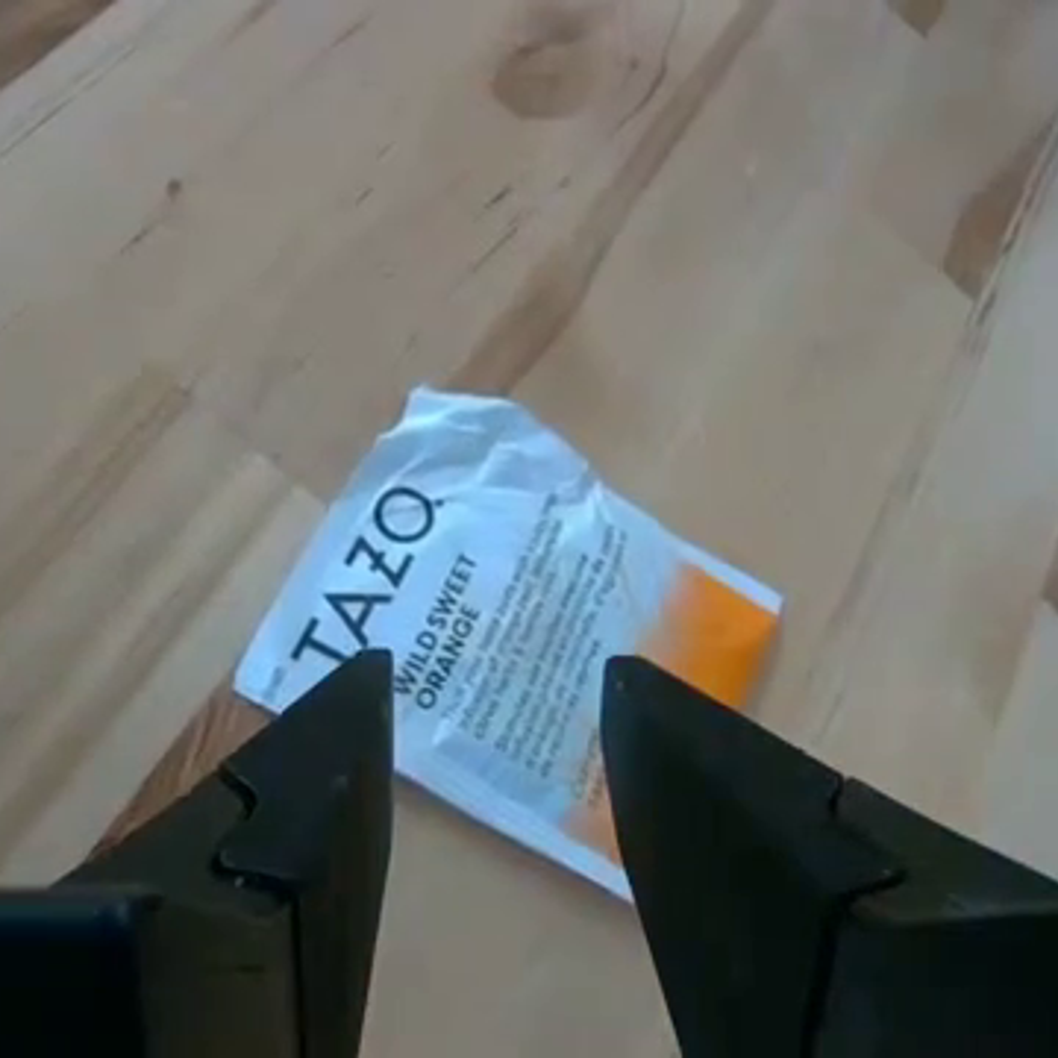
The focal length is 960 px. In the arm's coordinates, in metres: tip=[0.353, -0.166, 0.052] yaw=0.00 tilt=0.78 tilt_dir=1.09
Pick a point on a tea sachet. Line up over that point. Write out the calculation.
Tea sachet: at (506, 636)
Where the gripper would land: (375, 744)
Error right in the picture ≈ 0.020 m
Error up in the picture ≈ 0.018 m
Picture right, in the arm's axes = (cos(yaw), sin(yaw)) = (cos(0.00), sin(0.00)) = (1.000, 0.000)
Picture up, in the arm's axes = (-sin(yaw), cos(yaw)) = (0.000, 1.000)
Move = error right * picture right + error up * picture up = 0.020 * (1.000, 0.000) + 0.018 * (0.000, 1.000) = (0.020, 0.018) m
Target = tip + move = (0.353, -0.166) + (0.020, 0.018) = (0.373, -0.148) m
Length of the move = sqrt(0.020^2 + 0.018^2) = 0.027 m
Lined up before moving (within 0.02 m)? 0.027 >= 0.02, so no
